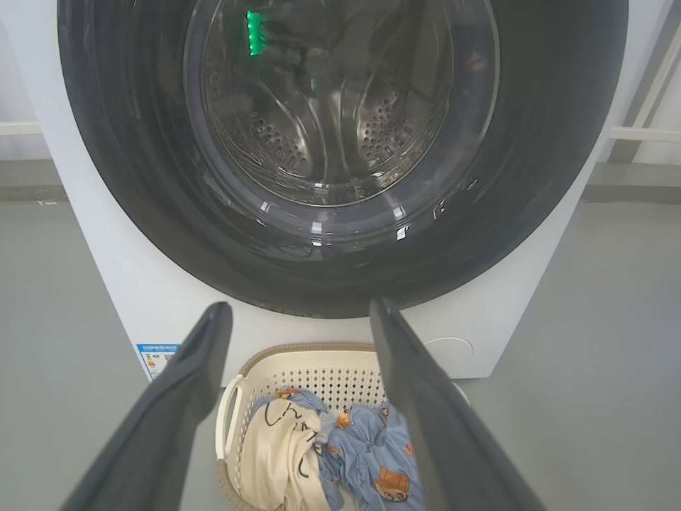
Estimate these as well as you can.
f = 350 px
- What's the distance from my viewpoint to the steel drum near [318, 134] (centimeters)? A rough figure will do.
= 39
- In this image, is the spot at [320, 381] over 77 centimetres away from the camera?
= Nope
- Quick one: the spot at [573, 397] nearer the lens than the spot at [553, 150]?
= Nope
